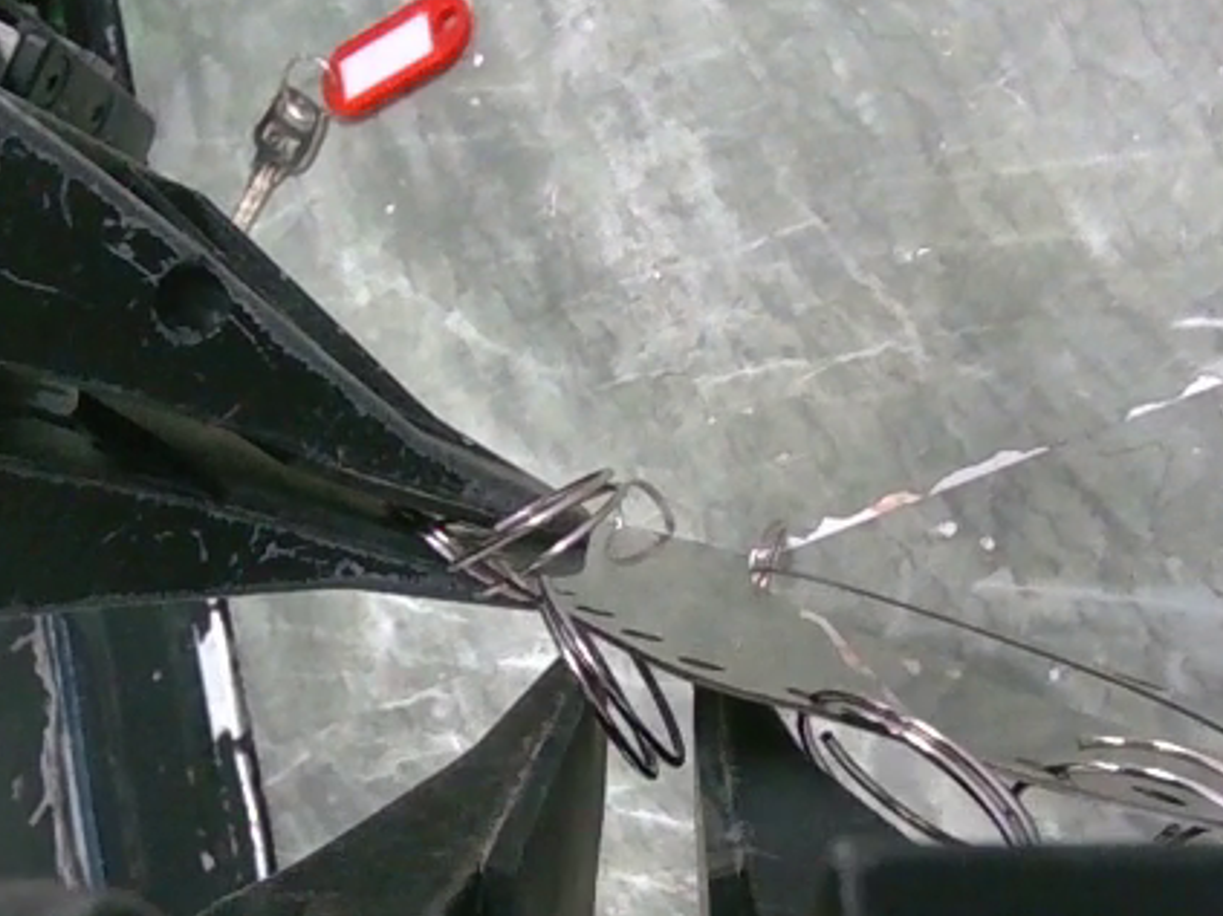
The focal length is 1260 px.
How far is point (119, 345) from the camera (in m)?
0.121
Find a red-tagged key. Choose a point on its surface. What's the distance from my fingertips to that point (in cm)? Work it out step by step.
Where the fingertips would meet: at (650, 684), depth: about 14.9 cm
Red-tagged key: at (409, 47), depth: about 33.0 cm
Ahead = object depth - fingertip depth = 33.0 - 14.9 = 18.1 cm
Right of the fingertips: about -7.1 cm
Down from the fingertips: about -14.5 cm
Distance = sqrt(ahead^2 + right^2 + down^2) = sqrt(18.1^2 + (-7.1)^2 + (-14.5)^2) = 24.3 cm
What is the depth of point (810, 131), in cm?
28.0
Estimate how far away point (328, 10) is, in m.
0.349
